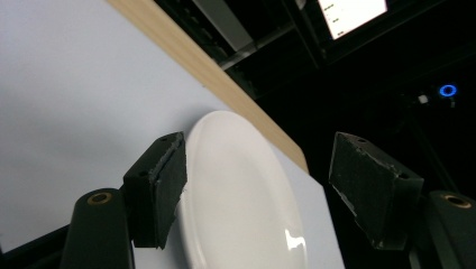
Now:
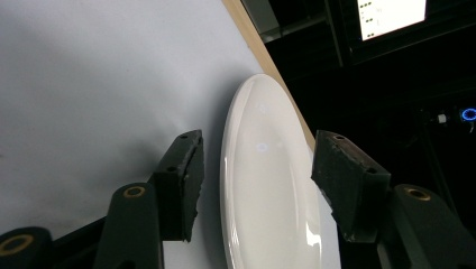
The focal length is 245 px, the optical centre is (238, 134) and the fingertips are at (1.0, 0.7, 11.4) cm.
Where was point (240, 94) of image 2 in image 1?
[194, 132]
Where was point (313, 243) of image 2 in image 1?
[296, 245]
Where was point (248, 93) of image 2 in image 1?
[200, 131]
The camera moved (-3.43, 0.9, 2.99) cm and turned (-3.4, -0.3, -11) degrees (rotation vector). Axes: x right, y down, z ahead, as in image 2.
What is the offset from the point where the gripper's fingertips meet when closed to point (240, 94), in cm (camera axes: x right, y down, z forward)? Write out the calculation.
Same point in image 1: (194, 132)
Lens distortion: small
Corrected for the turn = (194, 132) rotated by (3.4, 0.3, 11) degrees = (198, 109)
Shift in x = 198 - 240 = -42 px
Pixels from centre = 198 - 238 = -40 px
Depth = (focal length * move right - pixels from centre * move ahead) / shift = (245 * (-3.43) - (-40) * 2.99) / (-42) = (-840.35 - (-119.6)) / (-42) = -720.75 / (-42) = 17.2 cm
Right of the camera = (x - centre x) * depth / focal length = (240 - 238) * 17.2 / 245 = 0.1 cm
Down from the camera = (y - centre y) * depth / focal length = (94 - 134) * 17.2 / 245 = -2.8 cm
From the fingertips = (right, down, depth) - fingertips = (0.1, -2.8, 17.2) - (1.0, 0.7, 11.4) = (-0.9, -3.5, 5.8) cm
Between the fingers? no
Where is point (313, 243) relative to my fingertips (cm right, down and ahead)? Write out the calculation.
Same point in image 1: (296, 245)
Lens distortion: small
Corrected for the turn = (296, 245) rotated by (3.4, 0.3, 11) degrees = (276, 237)
Shift in x = 276 - 313 = -37 px
Pixels from centre = 276 - 238 = 38 px
Depth = (focal length * move right - pixels from centre * move ahead) / shift = (245 * (-3.43) - 38 * 2.99) / (-37) = (-840.35 - 113.62) / (-37) = -953.97 / (-37) = 25.8 cm
Right of the camera ~ 8.0 cm
Down from the camera ~ 11.6 cm
From the fingertips = (right, down, depth) - fingertips = (8.0, 11.6, 25.8) - (1.0, 0.7, 11.4) = (7.0, 10.9, 14.4) cm
Between the fingers? no
